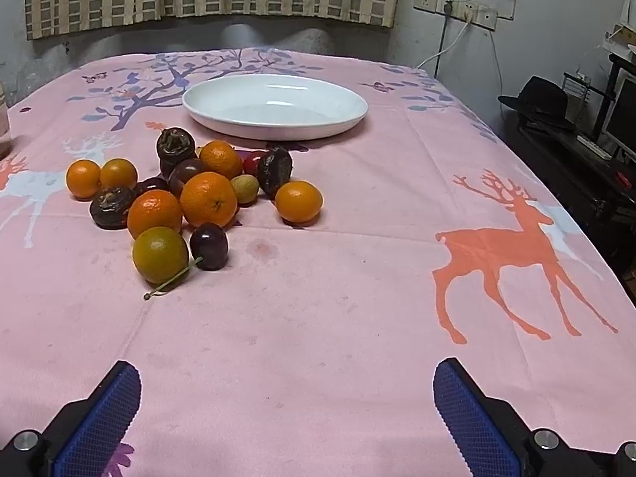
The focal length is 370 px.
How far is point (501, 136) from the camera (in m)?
1.302
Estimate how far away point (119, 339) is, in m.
0.196
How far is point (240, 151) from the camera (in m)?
0.390
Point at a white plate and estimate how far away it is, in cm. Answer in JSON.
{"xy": [255, 107], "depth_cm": 51.0}
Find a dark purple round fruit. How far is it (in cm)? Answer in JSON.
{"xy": [209, 240], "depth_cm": 24.0}
